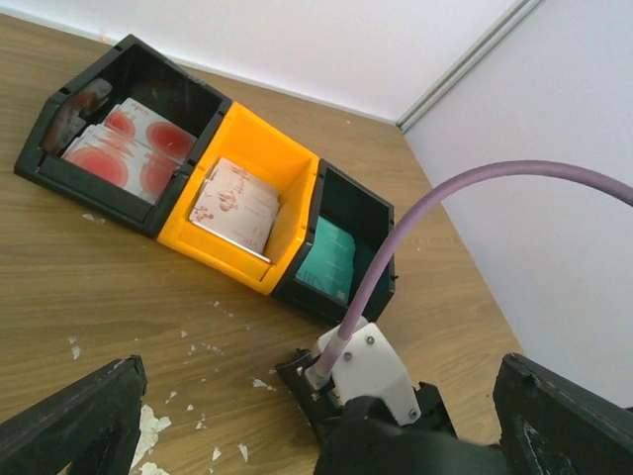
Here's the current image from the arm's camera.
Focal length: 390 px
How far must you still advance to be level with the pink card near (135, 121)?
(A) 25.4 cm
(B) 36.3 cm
(B)
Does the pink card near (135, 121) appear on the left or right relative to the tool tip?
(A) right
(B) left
(B)
